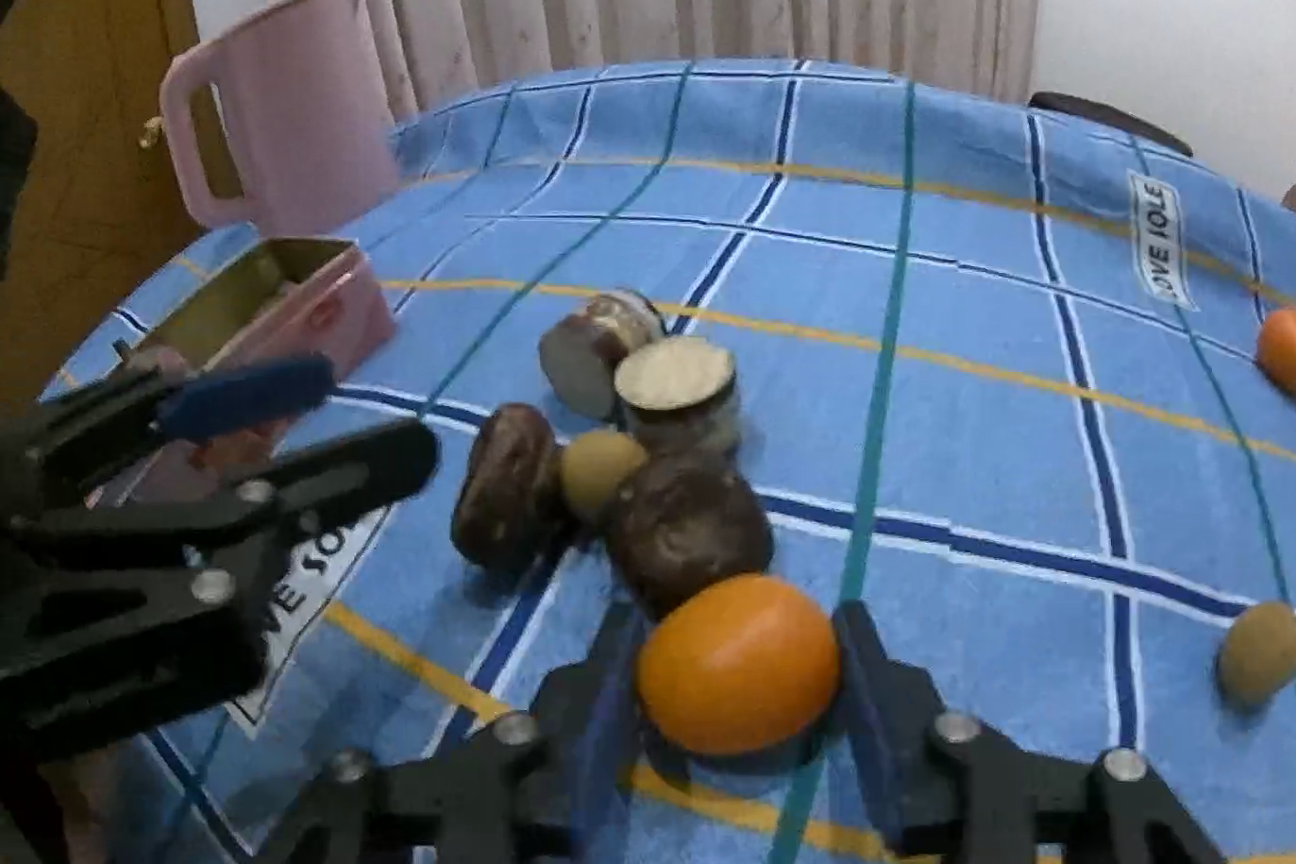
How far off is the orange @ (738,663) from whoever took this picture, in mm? 97mm
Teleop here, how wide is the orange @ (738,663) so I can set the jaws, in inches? 1.5in
